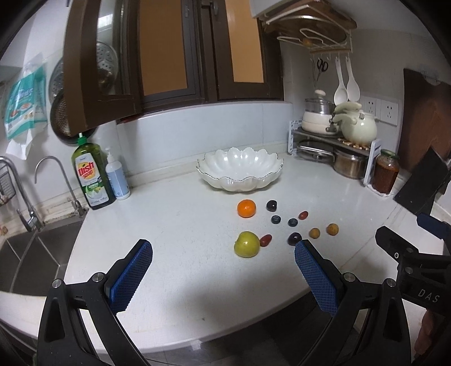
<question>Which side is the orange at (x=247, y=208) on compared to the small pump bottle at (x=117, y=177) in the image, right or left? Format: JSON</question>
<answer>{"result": "right"}</answer>
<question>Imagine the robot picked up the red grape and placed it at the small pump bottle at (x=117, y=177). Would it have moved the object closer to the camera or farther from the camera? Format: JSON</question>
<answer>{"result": "farther"}</answer>
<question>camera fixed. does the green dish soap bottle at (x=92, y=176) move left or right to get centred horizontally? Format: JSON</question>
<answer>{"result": "right"}</answer>
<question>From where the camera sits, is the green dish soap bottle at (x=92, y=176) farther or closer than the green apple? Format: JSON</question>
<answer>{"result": "farther"}</answer>
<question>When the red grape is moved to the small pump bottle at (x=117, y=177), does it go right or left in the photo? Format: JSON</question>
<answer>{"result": "left"}</answer>
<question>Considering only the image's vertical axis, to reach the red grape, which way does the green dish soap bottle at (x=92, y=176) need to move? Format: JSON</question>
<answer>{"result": "down"}</answer>
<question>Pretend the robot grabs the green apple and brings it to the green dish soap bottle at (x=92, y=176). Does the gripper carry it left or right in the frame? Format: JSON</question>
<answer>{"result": "left"}</answer>
